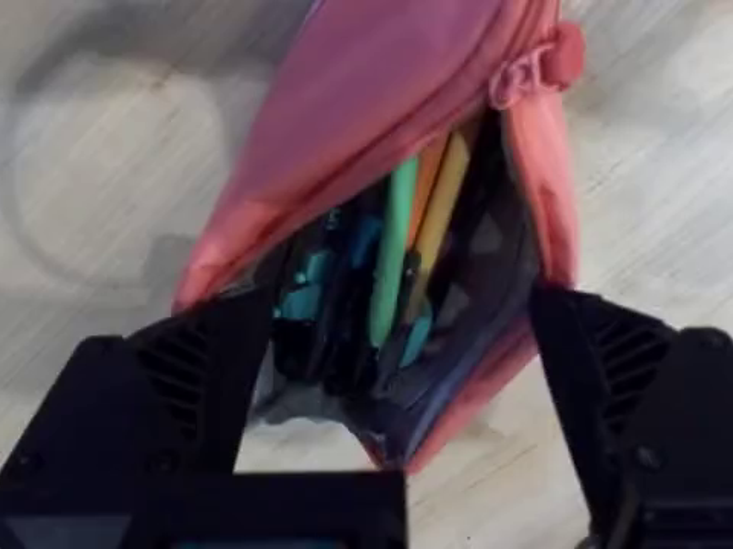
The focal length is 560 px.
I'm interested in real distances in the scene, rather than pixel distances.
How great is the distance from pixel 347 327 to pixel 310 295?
0.020 meters

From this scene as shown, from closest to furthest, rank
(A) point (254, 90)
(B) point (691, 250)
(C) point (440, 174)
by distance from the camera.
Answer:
(C) point (440, 174), (A) point (254, 90), (B) point (691, 250)

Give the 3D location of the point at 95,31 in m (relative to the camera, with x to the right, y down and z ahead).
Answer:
(-0.104, -0.094, 0.219)

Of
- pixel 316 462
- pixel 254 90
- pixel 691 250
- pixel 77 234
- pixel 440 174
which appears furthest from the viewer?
pixel 316 462

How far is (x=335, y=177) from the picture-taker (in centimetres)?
18.0

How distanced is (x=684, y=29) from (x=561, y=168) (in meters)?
0.114

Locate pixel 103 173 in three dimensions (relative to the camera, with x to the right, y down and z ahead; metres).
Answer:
(-0.111, -0.043, 0.243)

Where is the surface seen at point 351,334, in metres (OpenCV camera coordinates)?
(-0.006, 0.026, 0.238)

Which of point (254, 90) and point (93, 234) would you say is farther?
point (93, 234)

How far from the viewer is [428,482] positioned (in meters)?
0.336

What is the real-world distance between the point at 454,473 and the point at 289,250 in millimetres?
185

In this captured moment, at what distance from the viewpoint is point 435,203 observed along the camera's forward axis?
0.211 metres

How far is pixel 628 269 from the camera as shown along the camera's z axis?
281 mm

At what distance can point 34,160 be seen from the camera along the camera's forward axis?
0.239 m

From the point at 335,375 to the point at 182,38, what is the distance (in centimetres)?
15.1

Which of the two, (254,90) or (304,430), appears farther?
(304,430)

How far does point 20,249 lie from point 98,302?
1.54 inches

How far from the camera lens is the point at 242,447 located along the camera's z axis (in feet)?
1.026

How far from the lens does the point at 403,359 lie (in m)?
0.234

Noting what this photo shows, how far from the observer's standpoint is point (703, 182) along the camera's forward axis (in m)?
0.263

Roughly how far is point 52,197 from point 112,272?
0.040m

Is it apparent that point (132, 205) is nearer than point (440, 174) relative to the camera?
No

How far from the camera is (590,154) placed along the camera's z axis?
25.3 cm
